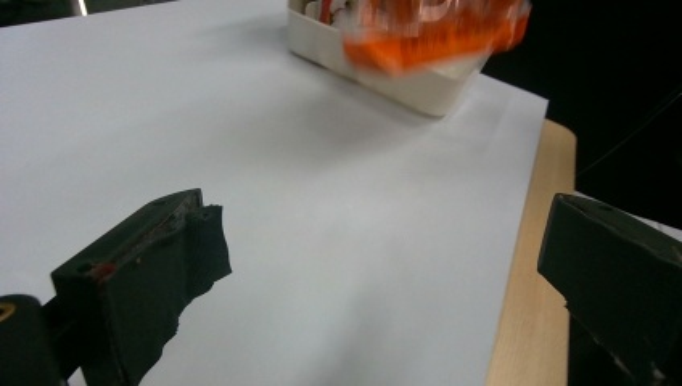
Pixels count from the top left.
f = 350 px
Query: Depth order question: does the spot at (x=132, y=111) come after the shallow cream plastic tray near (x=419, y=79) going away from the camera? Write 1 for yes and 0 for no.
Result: 0
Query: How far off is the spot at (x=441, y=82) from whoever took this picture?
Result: 35.0 cm
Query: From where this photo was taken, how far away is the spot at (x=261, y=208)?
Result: 23.8 cm
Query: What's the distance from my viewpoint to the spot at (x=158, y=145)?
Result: 26.2 cm
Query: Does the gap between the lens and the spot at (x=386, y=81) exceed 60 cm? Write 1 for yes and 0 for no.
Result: 0
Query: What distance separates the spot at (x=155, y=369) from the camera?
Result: 15.6 cm
